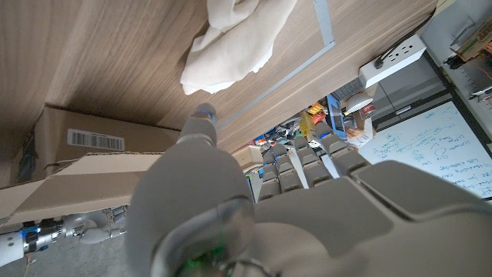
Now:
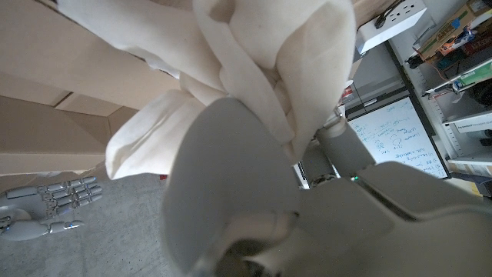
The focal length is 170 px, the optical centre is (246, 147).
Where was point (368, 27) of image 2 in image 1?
[368, 67]
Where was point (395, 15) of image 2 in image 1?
[394, 56]
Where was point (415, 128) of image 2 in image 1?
[463, 135]
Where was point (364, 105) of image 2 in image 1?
[396, 113]
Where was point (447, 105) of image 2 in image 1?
out of view
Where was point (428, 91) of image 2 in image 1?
[477, 94]
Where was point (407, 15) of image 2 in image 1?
[406, 55]
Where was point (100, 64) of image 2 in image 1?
[149, 161]
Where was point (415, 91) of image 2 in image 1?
[460, 93]
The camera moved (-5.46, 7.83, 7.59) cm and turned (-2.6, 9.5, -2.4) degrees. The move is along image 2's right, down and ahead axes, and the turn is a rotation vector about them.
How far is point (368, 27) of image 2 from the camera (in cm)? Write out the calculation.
Match in image 1: (368, 67)
Lens distortion: small, but non-square pixels can throw off triangulation
Depth by eye: about 47.3 cm
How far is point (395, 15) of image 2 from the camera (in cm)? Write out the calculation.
Match in image 1: (394, 56)
Lens distortion: small, but non-square pixels can throw off triangulation
Depth by eye: about 44.6 cm
